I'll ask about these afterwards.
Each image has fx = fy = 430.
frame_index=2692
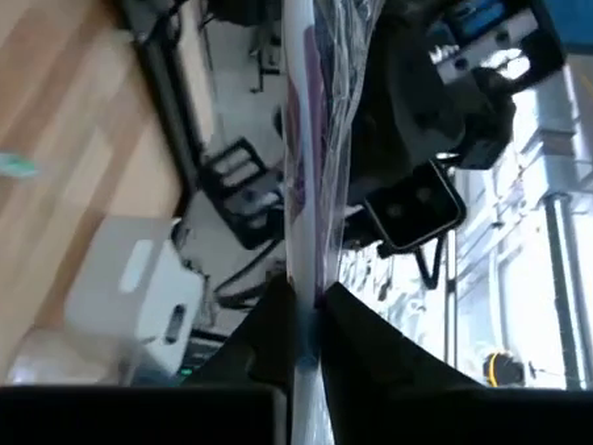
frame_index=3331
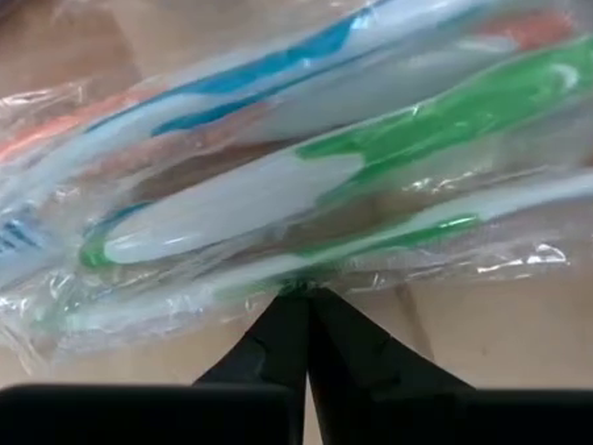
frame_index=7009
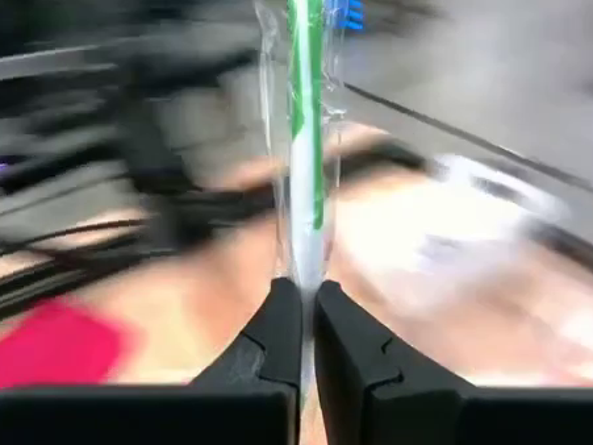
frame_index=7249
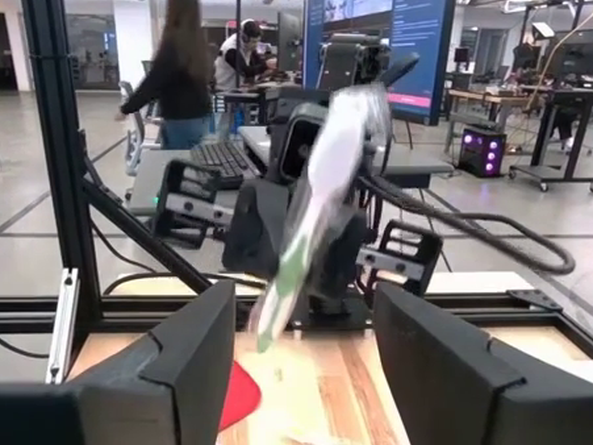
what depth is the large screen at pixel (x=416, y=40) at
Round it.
approx. 86cm
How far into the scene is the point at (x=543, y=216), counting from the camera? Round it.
approx. 354cm
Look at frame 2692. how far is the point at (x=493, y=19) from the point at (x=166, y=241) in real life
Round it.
approx. 33cm
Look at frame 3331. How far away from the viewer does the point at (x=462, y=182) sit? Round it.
approx. 10cm
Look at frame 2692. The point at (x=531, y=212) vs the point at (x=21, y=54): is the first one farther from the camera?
yes
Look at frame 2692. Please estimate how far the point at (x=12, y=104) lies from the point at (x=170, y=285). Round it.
approx. 34cm
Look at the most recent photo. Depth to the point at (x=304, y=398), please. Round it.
approx. 52cm
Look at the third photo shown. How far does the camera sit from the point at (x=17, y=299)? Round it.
approx. 53cm
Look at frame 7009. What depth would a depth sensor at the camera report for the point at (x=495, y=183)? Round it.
approx. 51cm
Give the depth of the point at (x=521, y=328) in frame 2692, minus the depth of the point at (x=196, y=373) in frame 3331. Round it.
346cm
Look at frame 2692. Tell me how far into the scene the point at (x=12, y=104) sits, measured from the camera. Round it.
approx. 29cm
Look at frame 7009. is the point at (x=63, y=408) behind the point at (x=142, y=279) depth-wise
no
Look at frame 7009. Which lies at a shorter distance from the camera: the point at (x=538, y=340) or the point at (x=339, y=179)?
the point at (x=538, y=340)
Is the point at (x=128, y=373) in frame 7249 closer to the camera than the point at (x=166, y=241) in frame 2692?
yes
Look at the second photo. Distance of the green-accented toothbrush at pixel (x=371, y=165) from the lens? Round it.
approx. 9cm
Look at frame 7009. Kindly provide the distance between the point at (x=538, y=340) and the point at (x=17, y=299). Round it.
approx. 61cm
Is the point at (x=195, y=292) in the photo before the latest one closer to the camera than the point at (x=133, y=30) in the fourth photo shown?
yes
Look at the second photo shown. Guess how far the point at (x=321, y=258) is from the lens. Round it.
approx. 10cm
